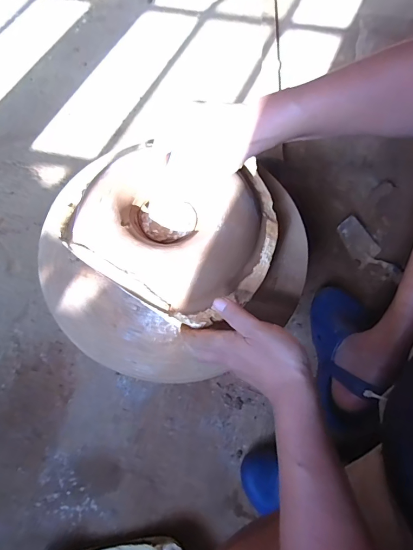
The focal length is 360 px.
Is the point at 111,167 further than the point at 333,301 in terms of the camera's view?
No

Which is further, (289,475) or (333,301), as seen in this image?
(333,301)

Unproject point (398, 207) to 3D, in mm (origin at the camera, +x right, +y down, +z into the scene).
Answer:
(456, -165, 879)

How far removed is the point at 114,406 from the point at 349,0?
4.783 feet

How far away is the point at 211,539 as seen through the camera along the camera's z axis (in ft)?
2.12

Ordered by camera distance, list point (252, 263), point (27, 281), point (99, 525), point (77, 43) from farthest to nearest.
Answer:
point (77, 43) → point (27, 281) → point (99, 525) → point (252, 263)

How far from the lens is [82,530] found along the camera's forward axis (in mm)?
654

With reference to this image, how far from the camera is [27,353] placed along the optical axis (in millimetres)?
757

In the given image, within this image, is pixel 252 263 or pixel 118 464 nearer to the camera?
pixel 252 263

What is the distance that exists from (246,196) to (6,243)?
0.65 metres

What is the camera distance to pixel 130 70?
1.07 meters

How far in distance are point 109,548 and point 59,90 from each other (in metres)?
1.12

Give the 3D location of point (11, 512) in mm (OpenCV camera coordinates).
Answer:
(-346, 418, 656)

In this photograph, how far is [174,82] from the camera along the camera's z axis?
41.51 inches

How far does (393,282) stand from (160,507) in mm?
662

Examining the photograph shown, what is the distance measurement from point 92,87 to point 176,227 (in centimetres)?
76.9

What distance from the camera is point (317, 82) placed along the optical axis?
0.35 m

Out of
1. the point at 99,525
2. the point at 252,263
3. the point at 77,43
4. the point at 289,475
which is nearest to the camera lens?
the point at 289,475

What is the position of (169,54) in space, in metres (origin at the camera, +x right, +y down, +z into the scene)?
(-0.119, -0.710, 1.129)

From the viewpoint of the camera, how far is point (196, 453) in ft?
2.32

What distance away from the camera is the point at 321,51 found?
1.15m

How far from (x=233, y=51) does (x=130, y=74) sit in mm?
326

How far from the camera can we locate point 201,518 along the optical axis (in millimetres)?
660
